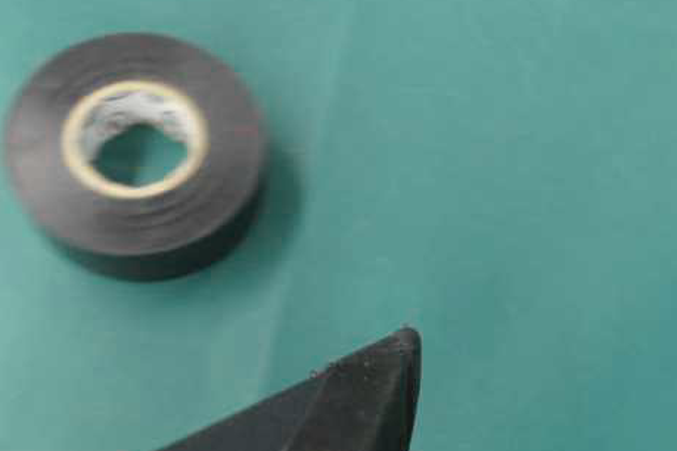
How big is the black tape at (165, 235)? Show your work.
Real size: about 6.9 cm
Edges: (6, 122), (257, 185)
Size in pixels = sqrt((257 - 6)^2 + (185 - 122)^2) = 259 px
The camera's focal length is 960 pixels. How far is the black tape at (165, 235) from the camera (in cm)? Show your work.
Distance = focal length * real size / size in pixels = 960 * 6.9 / 259 = 25.6 cm
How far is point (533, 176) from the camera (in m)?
0.290
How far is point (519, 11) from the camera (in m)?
0.312
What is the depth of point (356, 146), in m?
0.287
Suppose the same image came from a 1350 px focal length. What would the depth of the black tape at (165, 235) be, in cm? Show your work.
Distance = focal length * real size / size in pixels = 1350 * 6.9 / 259 = 36.0 cm
